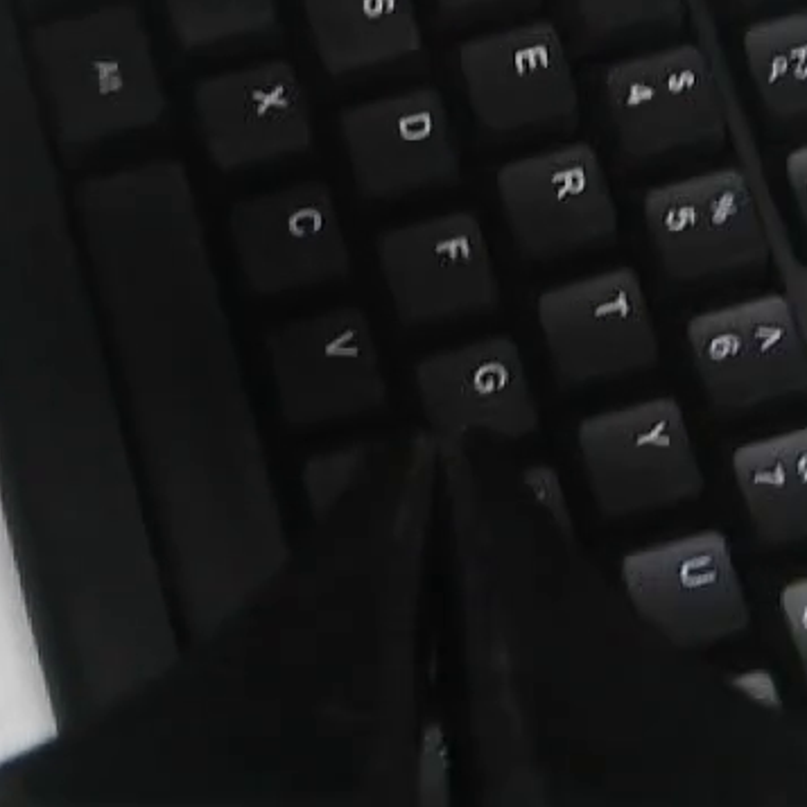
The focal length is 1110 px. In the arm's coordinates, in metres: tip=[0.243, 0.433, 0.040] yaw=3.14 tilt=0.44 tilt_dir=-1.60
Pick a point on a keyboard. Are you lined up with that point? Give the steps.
Keyboard: pixel (154, 326)
Spot straight below the gripper: (427, 523)
Offset right in the image ≈ -0.038 m
Offset up in the image ≈ 0.026 m
Image right, in the arm's axes = (cos(yaw), sin(yaw)) = (cos(3.14), sin(3.14)) = (-1.000, 0.002)
Image up, in the arm's axes = (-sin(yaw), cos(yaw)) = (-0.002, -1.000)
Move = offset right × image right + offset up × image up = -0.038 × (-1.000, 0.002) + 0.026 × (-0.002, -1.000) = (0.038, -0.026) m
New position = tip + move = (0.243, 0.433) + (0.038, -0.026) = (0.281, 0.407) m
Length of the move = √(0.038² + (-0.026)²) = 0.046 m
Lined up (within 0.02 m)? 0.046 ≥ 0.02, so no
